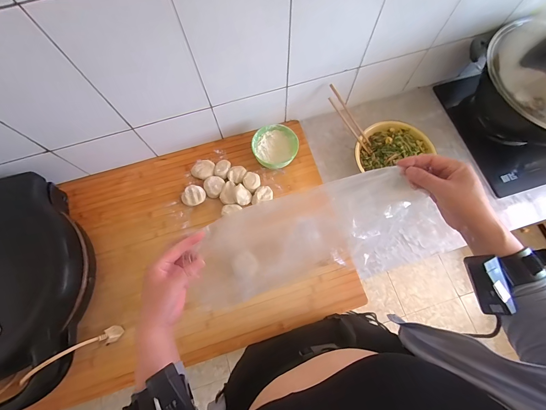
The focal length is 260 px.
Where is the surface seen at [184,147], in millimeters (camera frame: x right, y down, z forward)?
(-267, -174, 793)

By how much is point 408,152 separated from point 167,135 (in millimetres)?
676

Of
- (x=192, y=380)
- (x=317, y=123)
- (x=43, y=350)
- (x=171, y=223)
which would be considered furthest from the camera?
(x=192, y=380)

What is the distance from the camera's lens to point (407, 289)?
1.413 meters

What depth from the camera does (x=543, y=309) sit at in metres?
0.302

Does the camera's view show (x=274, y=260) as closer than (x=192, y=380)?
Yes

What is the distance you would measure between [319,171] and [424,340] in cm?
48.8

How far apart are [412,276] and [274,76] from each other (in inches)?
51.34

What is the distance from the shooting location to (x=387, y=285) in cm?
139.2

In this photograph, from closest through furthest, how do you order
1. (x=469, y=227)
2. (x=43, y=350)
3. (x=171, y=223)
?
(x=469, y=227), (x=43, y=350), (x=171, y=223)

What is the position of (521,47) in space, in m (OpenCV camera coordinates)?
(0.596, -0.378, 0.630)

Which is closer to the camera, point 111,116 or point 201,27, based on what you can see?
point 201,27

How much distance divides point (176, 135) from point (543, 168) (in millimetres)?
1329

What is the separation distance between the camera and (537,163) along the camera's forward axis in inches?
39.02

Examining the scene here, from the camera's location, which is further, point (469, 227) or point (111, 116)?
point (111, 116)

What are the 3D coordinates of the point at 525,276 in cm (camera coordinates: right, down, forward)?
(29.8, 8.5, 31.0)

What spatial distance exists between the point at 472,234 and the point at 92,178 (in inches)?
36.24

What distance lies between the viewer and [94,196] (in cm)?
75.5

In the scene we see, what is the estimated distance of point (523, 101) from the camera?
0.620m

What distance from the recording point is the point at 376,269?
705 millimetres

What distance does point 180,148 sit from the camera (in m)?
0.793

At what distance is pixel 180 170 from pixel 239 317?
442mm

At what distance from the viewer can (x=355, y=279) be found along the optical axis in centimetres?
67.3
